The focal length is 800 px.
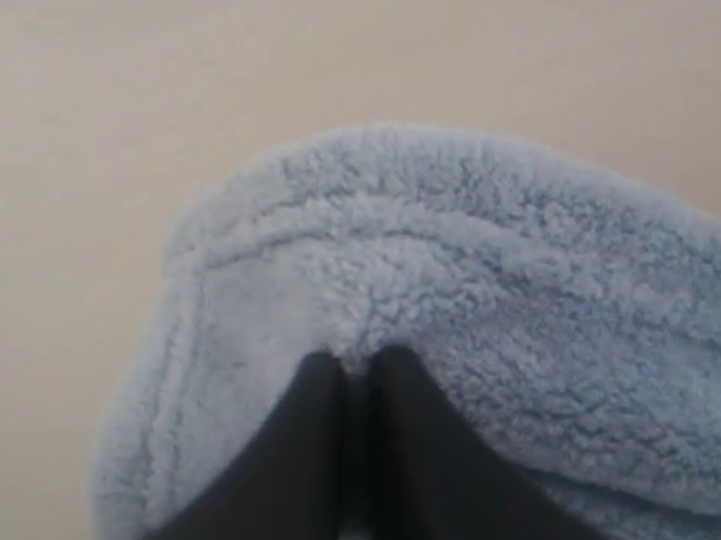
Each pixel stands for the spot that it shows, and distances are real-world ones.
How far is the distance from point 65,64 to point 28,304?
19.8 cm

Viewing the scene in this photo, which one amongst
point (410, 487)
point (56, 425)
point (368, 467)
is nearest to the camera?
point (410, 487)

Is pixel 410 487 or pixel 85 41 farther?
pixel 85 41

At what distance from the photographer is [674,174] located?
0.295m

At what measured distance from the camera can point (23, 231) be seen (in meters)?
0.495

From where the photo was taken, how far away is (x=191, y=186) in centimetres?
43.4

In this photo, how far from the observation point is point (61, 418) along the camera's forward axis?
0.404 meters

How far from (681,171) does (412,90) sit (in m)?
0.138

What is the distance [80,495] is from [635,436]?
0.314m

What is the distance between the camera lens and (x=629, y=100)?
320mm

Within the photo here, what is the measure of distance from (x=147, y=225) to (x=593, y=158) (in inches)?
9.50

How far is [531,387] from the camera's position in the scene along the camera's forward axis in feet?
0.393

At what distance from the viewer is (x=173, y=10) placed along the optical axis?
52.7 centimetres

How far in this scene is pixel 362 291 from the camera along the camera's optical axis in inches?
4.63

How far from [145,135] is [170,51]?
0.066m

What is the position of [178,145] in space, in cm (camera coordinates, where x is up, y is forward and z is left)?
(7.2, 45.7, 10.5)

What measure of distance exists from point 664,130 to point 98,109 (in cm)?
35.8

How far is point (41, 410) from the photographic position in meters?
0.414

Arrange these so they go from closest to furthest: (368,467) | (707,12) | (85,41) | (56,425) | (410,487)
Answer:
(410,487) < (368,467) < (707,12) < (56,425) < (85,41)

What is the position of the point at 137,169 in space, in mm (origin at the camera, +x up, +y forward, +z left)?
(58, 465, 130)

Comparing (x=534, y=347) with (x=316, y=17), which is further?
(x=316, y=17)

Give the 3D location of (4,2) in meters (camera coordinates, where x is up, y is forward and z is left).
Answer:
(0.224, 0.664, 0.298)
